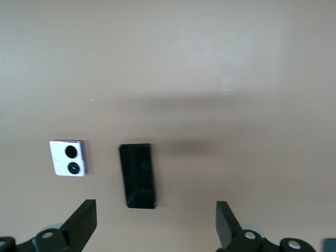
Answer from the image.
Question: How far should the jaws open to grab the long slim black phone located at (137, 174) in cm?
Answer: 7.0 cm

